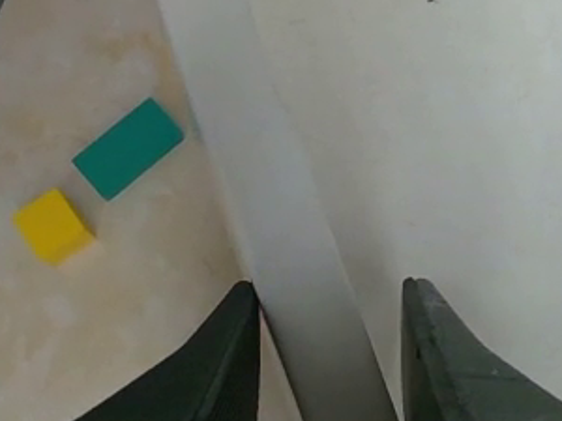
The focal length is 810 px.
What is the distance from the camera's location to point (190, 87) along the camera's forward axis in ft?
0.452

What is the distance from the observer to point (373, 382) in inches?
5.18

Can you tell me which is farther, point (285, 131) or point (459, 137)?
point (459, 137)

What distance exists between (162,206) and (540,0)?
265 millimetres

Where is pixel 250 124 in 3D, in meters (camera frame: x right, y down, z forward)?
(-0.005, -0.015, 0.137)

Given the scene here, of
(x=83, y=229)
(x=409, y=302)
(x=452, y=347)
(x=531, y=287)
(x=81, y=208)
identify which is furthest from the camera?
(x=81, y=208)

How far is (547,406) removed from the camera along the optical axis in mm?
87

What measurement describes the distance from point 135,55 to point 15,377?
16.9 centimetres

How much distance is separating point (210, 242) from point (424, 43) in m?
0.248

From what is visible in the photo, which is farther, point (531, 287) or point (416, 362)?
point (531, 287)

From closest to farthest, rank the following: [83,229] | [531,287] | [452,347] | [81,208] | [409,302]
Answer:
[452,347], [409,302], [531,287], [83,229], [81,208]

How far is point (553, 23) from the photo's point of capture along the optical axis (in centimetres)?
16.8

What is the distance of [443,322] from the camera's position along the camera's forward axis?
0.391 feet

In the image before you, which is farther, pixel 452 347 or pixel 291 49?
pixel 291 49

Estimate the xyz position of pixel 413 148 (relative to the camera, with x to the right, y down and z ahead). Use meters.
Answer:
(0.027, -0.013, 0.164)

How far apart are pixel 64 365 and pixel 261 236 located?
11.15 inches

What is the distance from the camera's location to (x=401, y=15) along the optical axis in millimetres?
169

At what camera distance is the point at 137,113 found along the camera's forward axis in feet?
1.314

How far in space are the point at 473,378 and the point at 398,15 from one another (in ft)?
0.313

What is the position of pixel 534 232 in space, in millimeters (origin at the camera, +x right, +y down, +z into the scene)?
(51, 5, 161)

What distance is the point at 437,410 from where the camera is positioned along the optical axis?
3.67 inches

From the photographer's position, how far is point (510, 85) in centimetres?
16.6

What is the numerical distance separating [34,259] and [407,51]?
280 mm
